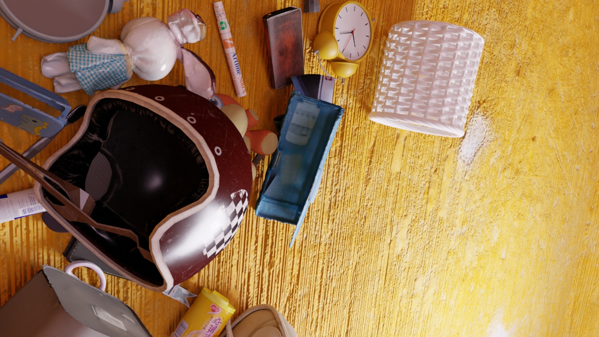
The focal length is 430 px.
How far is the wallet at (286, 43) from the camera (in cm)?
71.5
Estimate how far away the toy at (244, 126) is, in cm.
64.6
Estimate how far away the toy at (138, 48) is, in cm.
55.4
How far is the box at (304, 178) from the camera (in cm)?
69.6
